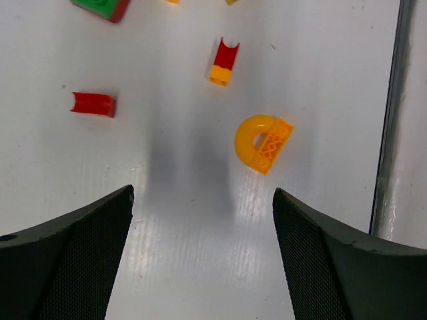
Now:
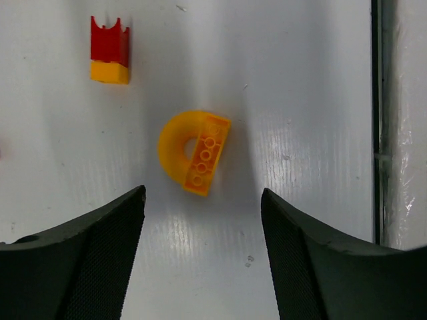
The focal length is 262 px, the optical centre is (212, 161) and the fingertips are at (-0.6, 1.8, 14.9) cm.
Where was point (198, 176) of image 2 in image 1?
[263, 160]
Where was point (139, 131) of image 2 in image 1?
[225, 121]
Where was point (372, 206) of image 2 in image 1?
[371, 210]
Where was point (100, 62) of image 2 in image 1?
[220, 67]
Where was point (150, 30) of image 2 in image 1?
[250, 55]
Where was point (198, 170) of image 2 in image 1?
[264, 156]
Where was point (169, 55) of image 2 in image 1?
[257, 74]
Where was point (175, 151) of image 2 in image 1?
[247, 140]
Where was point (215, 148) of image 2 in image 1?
[278, 143]
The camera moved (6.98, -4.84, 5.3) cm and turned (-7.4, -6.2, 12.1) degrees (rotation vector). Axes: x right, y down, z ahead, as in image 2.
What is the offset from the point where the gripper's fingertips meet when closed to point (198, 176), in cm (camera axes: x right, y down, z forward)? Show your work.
In image 1: (263, 160)
Lens distortion: small
Corrected for the turn = (263, 160) rotated by (7.4, 6.2, -12.1) degrees = (289, 111)
Shift in x = 289 - 198 = 91 px
Pixels from centre = 289 - 212 = 77 px
Depth = (focal length × move right - pixels from centre × move ahead) / shift = (262 × 6.98 - 77 × 5.3) / 91 = (1828.76 - 408.1) / 91 = 1420.66 / 91 = 15.6 cm
Right of the camera = (x - centre x) × depth / focal length = (198 - 212) × 15.6 / 262 = -0.8 cm
Down from the camera = (y - centre y) × depth / focal length = (176 - 161) × 15.6 / 262 = 0.9 cm
From the fingertips = (right, down, depth) - fingertips = (-0.8, 0.9, 15.6) - (-0.6, 1.8, 14.9) = (-0.2, -0.9, 0.7) cm
Would the fingertips close on that exact spot? maybe
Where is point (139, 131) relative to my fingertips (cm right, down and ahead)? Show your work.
In image 1: (225, 121)
Lens distortion: small
Corrected for the turn = (225, 121) rotated by (7.4, 6.2, -12.1) degrees = (242, 80)
Shift in x = 242 - 139 = 103 px
Pixels from centre = 242 - 212 = 30 px
Depth = (focal length × move right - pixels from centre × move ahead) / shift = (262 × 6.98 - 30 × 5.3) / 103 = (1828.76 - 159) / 103 = 1669.76 / 103 = 16.2 cm
Right of the camera = (x - centre x) × depth / focal length = (139 - 212) × 16.2 / 262 = -4.5 cm
Down from the camera = (y - centre y) × depth / focal length = (131 - 161) × 16.2 / 262 = -1.9 cm
From the fingertips = (right, down, depth) - fingertips = (-4.5, -1.9, 16.2) - (-0.6, 1.8, 14.9) = (-3.9, -3.7, 1.3) cm
Would the fingertips close on that exact spot? no
